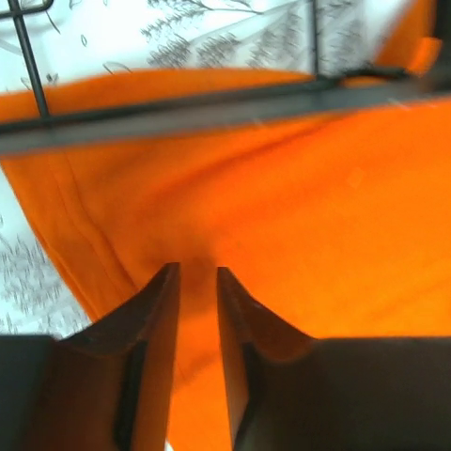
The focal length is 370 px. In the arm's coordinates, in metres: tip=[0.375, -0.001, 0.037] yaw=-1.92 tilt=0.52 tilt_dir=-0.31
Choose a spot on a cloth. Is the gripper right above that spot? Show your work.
Cloth: at (361, 221)
Going straight down, the gripper lands at: (197, 262)
Offset right in the picture: about 0.067 m
Offset up in the picture: about 0.019 m
Picture right, in the arm's axes = (cos(yaw), sin(yaw)) = (cos(-1.92), sin(-1.92)) = (-0.342, -0.940)
Picture up, in the arm's axes = (-sin(yaw), cos(yaw)) = (0.940, -0.342)
Move = offset right * picture right + offset up * picture up = 0.067 * (-0.342, -0.940) + 0.019 * (0.940, -0.342) = (-0.005, -0.069) m
Goal = tip + move = (0.375, -0.001) + (-0.005, -0.069) = (0.370, -0.070) m
Length of the move = sqrt((-0.005)^2 + (-0.069)^2) = 0.069 m
Lined up (within 0.02 m)? 0.069 >= 0.02, so no
